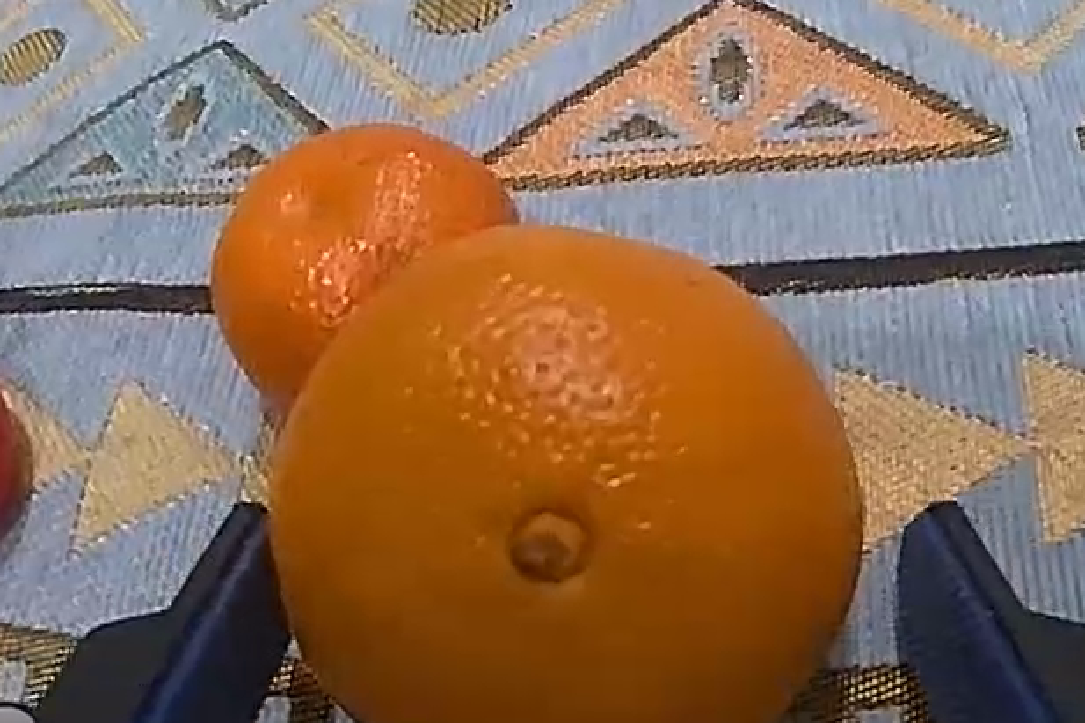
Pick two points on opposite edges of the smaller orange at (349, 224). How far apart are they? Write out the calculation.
Actual span ~ 3.9 cm
Edges: (221, 332), (448, 142)
Apparent span = sqrt((448 - 221)**2 + (332 - 142)**2) = 296 px
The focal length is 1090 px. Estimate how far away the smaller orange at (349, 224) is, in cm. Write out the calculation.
Depth = focal length * actual span / apparent span = 1090 * 3.9 / 296 = 14.4 cm
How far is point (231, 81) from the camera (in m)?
0.196
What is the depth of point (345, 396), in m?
0.094
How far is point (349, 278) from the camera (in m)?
0.129
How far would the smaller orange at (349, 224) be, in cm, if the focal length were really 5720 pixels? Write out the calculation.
Depth = focal length * actual span / apparent span = 5720 * 3.9 / 296 = 75.4 cm
